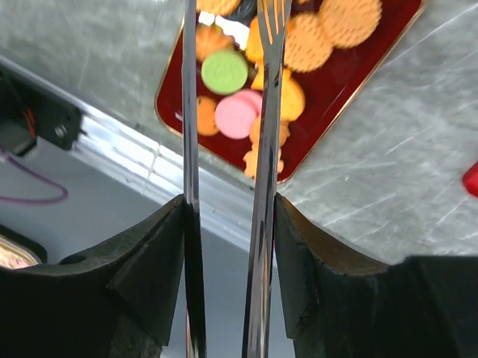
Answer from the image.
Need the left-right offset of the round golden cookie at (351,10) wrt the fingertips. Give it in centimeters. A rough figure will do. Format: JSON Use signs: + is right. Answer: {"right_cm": 9}
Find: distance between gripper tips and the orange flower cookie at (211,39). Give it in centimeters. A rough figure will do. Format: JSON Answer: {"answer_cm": 20}
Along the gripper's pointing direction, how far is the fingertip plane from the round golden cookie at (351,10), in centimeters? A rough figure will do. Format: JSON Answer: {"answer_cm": 17}
